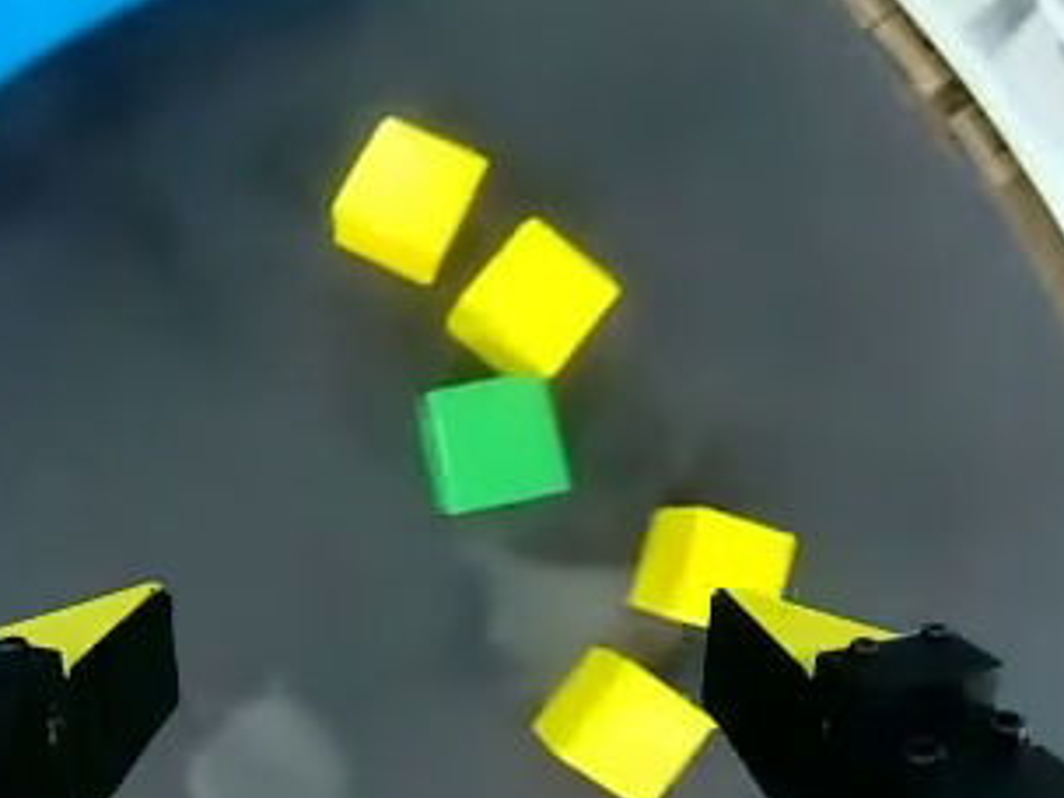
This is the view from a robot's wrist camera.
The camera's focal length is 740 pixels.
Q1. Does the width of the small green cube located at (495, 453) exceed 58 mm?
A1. No.

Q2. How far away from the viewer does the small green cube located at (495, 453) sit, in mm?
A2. 173 mm, roughly.

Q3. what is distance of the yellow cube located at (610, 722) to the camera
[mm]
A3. Looks like 157 mm.

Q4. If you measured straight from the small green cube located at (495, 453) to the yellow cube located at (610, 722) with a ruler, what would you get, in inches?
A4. I'd say 2.8 in.

